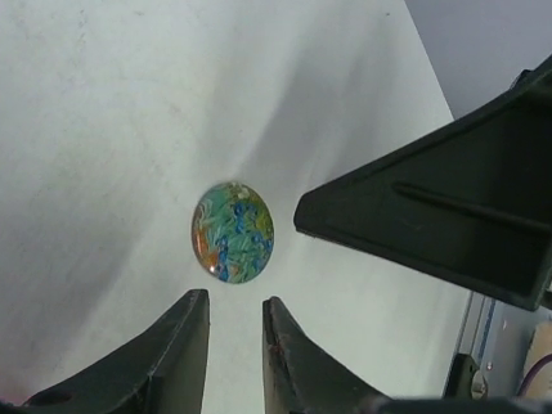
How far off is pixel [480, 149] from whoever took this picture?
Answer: approx. 165 mm
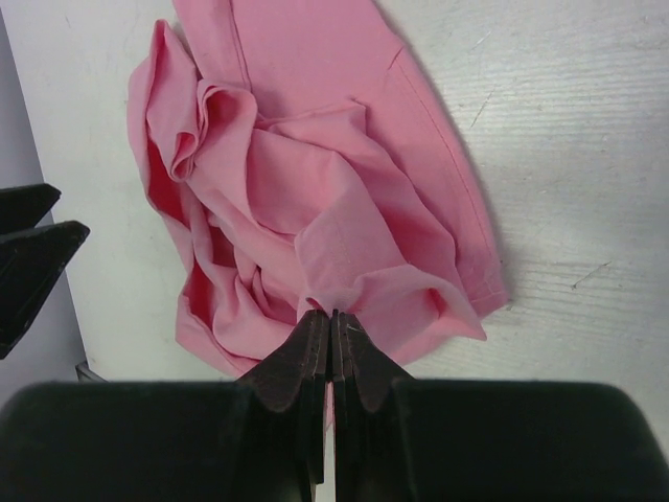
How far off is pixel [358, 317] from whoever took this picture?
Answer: approx. 155 mm
